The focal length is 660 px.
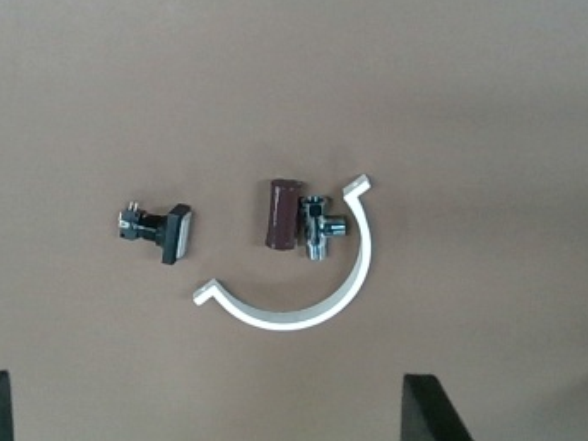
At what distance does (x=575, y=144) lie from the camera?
0.618 m

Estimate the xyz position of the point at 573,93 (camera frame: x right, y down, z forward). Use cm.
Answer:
(25.0, -11.5, 60.3)

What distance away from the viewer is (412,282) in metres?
0.655

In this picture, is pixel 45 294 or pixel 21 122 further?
pixel 45 294

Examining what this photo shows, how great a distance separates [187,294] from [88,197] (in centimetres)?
13.5

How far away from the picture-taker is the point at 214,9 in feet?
1.861

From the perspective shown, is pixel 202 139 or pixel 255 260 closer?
pixel 202 139

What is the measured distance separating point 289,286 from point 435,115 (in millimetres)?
212

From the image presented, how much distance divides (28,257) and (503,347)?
0.475m

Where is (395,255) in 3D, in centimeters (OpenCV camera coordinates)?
(9.6, 3.2, 64.5)

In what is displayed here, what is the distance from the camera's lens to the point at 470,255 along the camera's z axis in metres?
0.648

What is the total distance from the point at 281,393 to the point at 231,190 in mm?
219

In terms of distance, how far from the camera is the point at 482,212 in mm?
635

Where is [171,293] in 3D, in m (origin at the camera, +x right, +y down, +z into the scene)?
(-0.120, 0.070, 0.650)

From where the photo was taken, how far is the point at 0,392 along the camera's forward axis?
146 millimetres

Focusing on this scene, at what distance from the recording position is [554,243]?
648 mm

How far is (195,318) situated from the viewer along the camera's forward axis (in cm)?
65.9

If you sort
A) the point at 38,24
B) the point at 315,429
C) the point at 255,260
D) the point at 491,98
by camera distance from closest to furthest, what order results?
the point at 38,24 < the point at 491,98 < the point at 255,260 < the point at 315,429

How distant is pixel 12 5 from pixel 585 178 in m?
0.545

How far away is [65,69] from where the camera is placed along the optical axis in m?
0.578

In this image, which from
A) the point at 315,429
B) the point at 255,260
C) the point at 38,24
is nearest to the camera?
the point at 38,24

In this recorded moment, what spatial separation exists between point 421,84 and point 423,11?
64 millimetres
